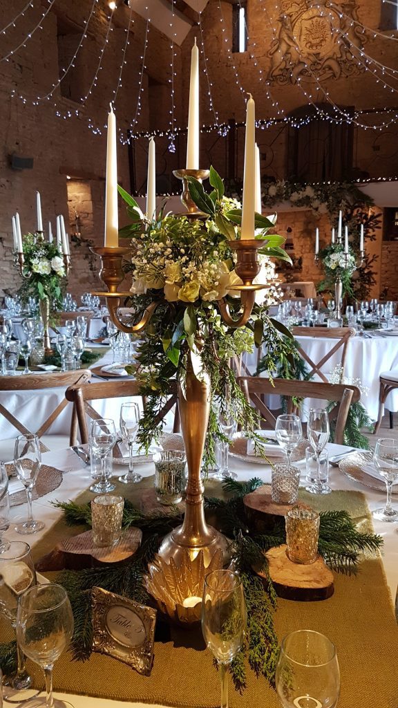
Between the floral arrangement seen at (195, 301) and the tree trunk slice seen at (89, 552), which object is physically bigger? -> the floral arrangement
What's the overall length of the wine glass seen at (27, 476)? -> 0.2 m
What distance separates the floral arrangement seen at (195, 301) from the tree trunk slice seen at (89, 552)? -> 0.5 m
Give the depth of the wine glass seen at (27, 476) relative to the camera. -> 1.6 m
